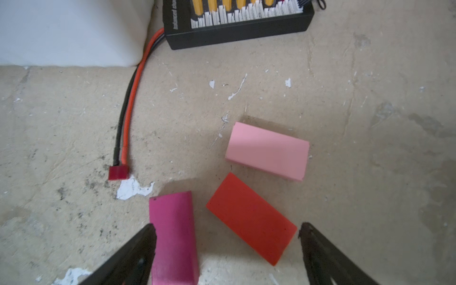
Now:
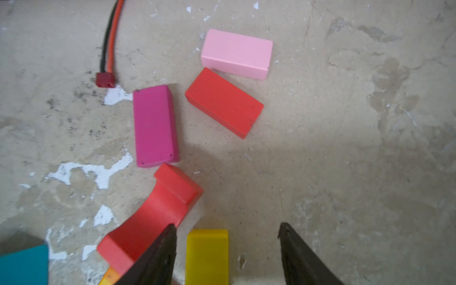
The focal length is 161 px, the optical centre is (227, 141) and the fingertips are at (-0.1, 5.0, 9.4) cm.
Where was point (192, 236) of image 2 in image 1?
out of view
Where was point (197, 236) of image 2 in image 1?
out of view
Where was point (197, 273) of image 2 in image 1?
out of view
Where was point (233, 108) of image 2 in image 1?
[261, 230]
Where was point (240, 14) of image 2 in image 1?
[269, 93]
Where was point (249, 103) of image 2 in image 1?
[281, 226]
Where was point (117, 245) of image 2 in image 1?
out of view
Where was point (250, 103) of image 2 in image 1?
[281, 226]
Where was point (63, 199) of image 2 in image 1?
out of view
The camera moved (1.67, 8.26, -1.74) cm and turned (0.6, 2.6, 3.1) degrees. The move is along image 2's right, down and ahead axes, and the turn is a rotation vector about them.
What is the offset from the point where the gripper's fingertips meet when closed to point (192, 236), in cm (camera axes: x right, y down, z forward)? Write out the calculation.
In image 1: out of view, so can't triangulate
Depth ~ 11.0 cm
Right of the camera ~ -2.4 cm
Down from the camera ~ 6.1 cm
From the fingertips = (right, down, depth) - fingertips = (-2.4, 6.1, 11.0) - (-0.1, 5.0, 9.4) = (-2.3, 1.1, 1.6) cm
Would closing now pinch that exact spot? maybe
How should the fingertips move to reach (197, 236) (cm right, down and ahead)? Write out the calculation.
In image 1: out of view, so can't triangulate
Depth ~ 11.0 cm
Right of the camera ~ -2.0 cm
Down from the camera ~ 6.1 cm
From the fingertips = (right, down, depth) - fingertips = (-2.0, 6.1, 11.0) - (-0.1, 5.0, 9.4) = (-1.9, 1.1, 1.6) cm
Would closing now pinch that exact spot? maybe
